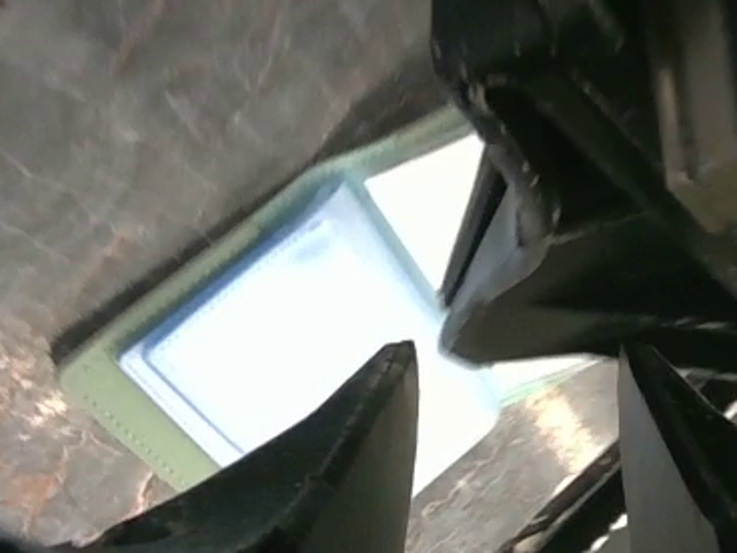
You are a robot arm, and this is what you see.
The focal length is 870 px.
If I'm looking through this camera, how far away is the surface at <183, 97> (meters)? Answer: 0.211
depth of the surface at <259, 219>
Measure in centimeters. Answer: 22.9
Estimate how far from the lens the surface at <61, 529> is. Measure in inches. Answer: 9.4
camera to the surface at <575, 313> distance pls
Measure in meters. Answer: 0.150
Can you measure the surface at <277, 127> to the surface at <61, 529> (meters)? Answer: 0.116
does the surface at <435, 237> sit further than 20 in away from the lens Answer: No
